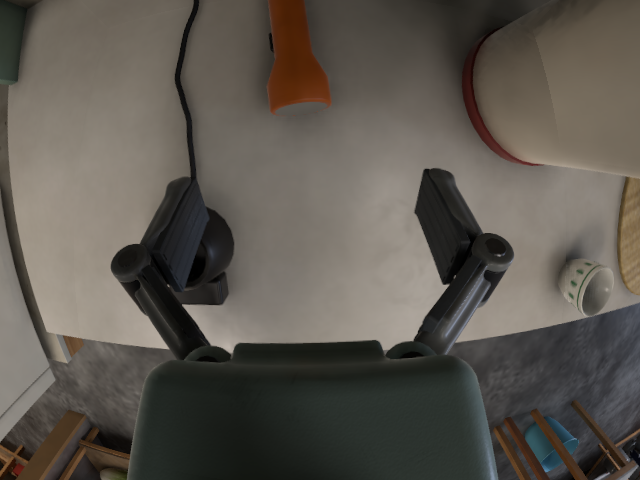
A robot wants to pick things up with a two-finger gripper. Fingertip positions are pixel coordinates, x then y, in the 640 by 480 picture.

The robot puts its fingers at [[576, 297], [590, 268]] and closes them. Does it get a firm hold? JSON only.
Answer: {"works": false, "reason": "too_narrow"}

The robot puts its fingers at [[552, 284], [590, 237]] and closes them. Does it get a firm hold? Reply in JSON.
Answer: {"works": false, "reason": "slips"}

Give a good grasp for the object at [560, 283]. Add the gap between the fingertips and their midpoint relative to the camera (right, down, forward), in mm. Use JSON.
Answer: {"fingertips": [[567, 313], [597, 252]], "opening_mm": 89, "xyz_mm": [340, 56, 302]}

